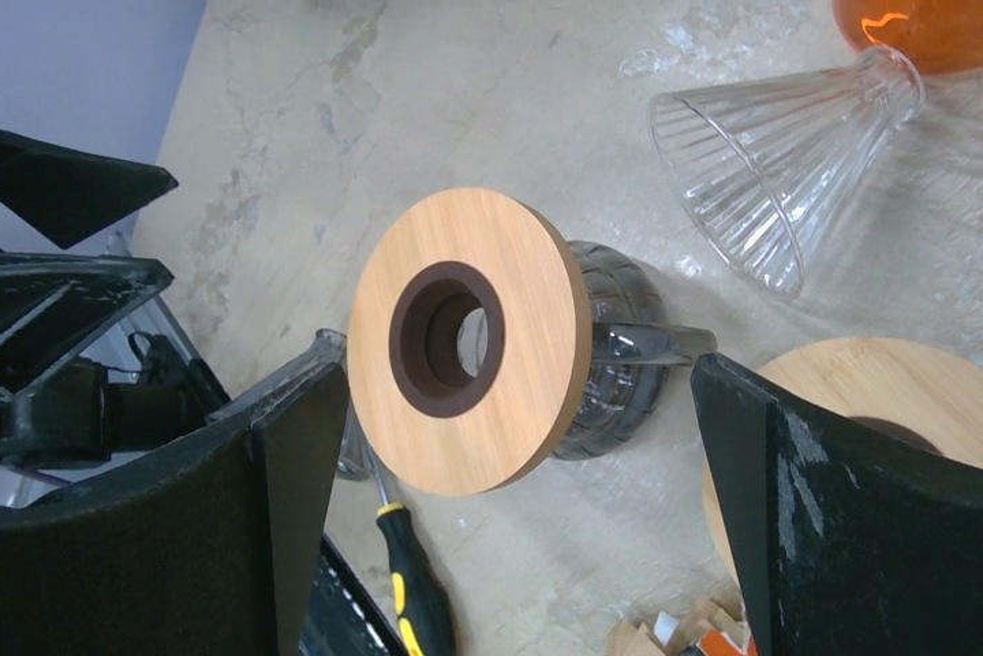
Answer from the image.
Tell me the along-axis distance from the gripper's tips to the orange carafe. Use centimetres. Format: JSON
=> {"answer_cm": 13.4}
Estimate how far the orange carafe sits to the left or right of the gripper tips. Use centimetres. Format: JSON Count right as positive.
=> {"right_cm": 15.5}
